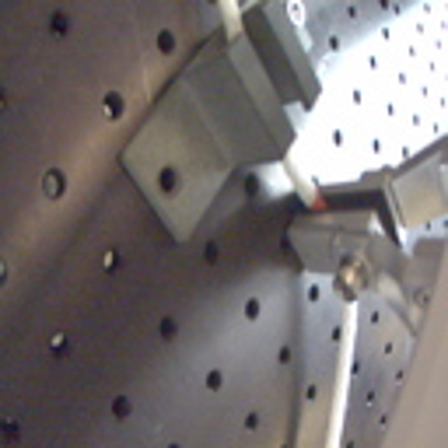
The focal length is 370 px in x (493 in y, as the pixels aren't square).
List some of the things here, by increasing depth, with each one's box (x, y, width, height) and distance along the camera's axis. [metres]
gray metal block: [245, 0, 77, 108], 0.104 m
gray metal block: [122, 35, 172, 207], 0.111 m
white rod: [284, 150, 34, 56], 0.131 m

